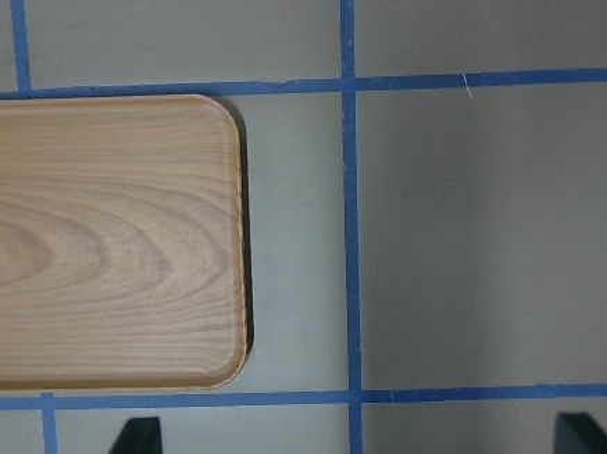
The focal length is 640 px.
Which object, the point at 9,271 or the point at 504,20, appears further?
the point at 9,271

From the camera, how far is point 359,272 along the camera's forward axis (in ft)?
1.626

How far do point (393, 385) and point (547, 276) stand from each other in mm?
145

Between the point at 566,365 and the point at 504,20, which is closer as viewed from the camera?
the point at 504,20

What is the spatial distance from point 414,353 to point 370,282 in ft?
0.216

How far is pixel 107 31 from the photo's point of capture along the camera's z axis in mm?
474

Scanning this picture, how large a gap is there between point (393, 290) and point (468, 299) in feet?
0.189

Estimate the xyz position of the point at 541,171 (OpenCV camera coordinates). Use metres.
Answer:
(0.178, -0.042, 0.480)

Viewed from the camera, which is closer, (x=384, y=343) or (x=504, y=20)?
(x=504, y=20)

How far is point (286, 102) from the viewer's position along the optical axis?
1.568 feet

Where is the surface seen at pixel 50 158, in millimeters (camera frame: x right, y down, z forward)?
(-193, -52, 489)

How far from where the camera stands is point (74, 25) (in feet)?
1.555

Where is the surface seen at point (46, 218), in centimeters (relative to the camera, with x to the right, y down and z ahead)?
(-19.8, -0.7, 49.5)

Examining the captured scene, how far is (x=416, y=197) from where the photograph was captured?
486mm

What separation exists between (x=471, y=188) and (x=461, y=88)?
75 mm

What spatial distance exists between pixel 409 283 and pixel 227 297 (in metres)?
0.141

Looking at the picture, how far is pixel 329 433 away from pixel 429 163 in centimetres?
22.7

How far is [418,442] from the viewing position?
51.4cm

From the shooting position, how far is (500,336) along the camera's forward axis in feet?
1.638

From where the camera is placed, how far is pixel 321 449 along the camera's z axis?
51.7cm

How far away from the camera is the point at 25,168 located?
1.609 feet
